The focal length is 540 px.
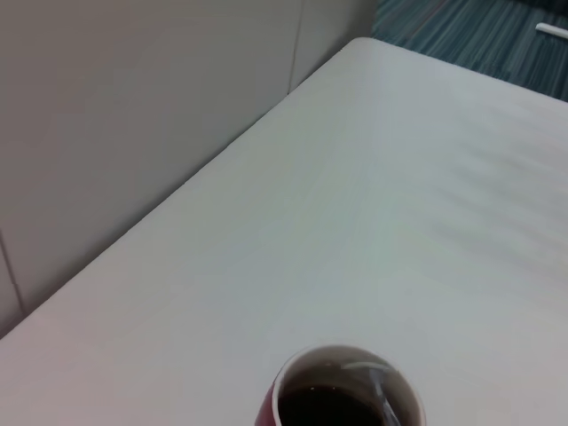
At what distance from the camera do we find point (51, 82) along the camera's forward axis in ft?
1.086

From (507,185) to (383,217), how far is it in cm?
16.1

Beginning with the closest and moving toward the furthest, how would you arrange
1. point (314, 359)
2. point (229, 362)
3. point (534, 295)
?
1. point (314, 359)
2. point (229, 362)
3. point (534, 295)

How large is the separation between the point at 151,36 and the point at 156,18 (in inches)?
0.53

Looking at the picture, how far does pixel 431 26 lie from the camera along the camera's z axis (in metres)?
2.328

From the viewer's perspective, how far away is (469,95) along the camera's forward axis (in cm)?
72.7

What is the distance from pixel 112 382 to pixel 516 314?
32.5cm

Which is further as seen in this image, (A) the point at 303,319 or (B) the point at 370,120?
(B) the point at 370,120

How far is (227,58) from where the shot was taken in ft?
1.649

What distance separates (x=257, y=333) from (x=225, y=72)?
25.0 centimetres

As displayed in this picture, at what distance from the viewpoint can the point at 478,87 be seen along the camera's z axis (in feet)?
2.452

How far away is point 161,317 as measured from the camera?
411mm

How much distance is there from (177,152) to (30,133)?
0.573 feet

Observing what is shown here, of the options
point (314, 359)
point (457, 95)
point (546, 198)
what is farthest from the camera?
point (457, 95)

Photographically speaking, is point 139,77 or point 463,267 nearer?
point 139,77

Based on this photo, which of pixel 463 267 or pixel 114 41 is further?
pixel 463 267

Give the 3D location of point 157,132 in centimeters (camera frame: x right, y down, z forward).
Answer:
(-10.1, -7.0, 45.6)

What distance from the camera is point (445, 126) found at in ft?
2.172

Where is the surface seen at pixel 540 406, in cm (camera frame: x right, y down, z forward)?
(19.0, 13.9, 39.4)

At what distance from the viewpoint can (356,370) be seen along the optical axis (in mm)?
319

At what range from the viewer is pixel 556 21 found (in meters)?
2.545

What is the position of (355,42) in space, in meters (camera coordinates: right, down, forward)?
(0.114, -0.256, 0.803)

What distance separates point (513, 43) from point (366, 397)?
233.0 cm
